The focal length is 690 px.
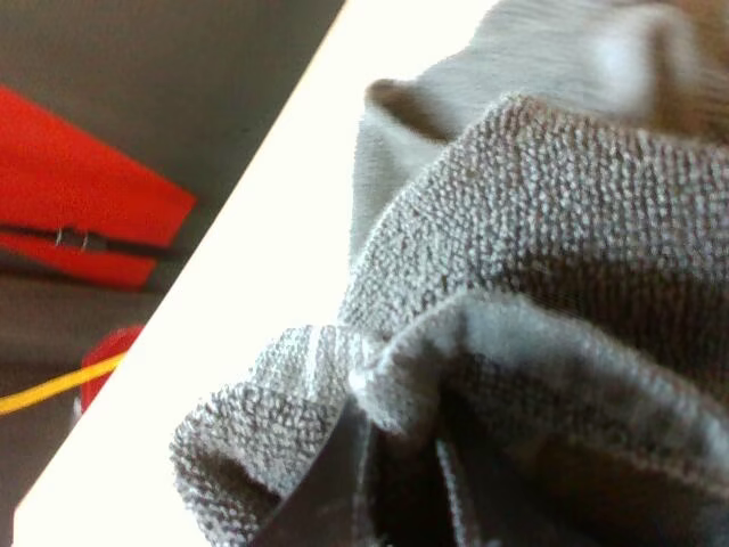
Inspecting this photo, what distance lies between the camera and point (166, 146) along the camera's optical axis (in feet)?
3.314

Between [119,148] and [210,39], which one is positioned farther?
[119,148]

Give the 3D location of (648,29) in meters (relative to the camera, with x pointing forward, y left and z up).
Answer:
(0.175, -0.069, 0.064)

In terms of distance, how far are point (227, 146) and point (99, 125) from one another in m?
0.173

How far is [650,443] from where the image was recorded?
4.31 inches

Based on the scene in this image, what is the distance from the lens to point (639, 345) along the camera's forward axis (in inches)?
4.76

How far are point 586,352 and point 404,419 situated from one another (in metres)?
0.032

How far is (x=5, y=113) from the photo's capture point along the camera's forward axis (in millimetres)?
925

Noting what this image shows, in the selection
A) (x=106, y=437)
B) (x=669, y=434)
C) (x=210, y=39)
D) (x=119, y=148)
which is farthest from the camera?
(x=119, y=148)

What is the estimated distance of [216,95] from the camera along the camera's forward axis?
3.032ft

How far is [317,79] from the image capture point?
35.2 cm

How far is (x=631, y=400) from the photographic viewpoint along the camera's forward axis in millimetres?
110

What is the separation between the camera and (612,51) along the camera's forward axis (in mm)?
177

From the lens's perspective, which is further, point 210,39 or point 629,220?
point 210,39

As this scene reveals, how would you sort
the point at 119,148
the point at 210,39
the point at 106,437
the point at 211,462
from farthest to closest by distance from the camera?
1. the point at 119,148
2. the point at 210,39
3. the point at 106,437
4. the point at 211,462

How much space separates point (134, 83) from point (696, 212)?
2.921 feet

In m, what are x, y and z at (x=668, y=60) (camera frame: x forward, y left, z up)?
(0.170, -0.072, 0.054)

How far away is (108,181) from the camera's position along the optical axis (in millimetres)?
1073

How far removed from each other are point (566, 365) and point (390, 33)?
230mm

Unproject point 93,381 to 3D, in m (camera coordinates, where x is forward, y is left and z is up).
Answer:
(1.085, 0.433, -0.150)

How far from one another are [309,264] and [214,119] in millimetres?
693

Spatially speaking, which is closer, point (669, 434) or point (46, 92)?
point (669, 434)
